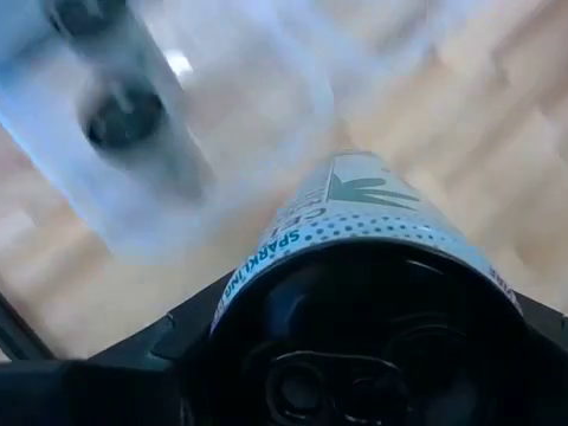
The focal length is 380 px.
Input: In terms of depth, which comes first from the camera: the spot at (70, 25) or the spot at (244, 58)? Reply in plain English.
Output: The spot at (70, 25), I think.
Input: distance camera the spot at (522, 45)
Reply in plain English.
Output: The depth is 17.2 inches.
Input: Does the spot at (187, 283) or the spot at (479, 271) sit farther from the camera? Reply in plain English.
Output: The spot at (187, 283) is deeper.
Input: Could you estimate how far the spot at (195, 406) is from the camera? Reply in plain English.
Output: Somewhere near 2.6 inches.
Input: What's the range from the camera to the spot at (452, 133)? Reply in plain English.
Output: The spot at (452, 133) sits about 16.6 inches away.
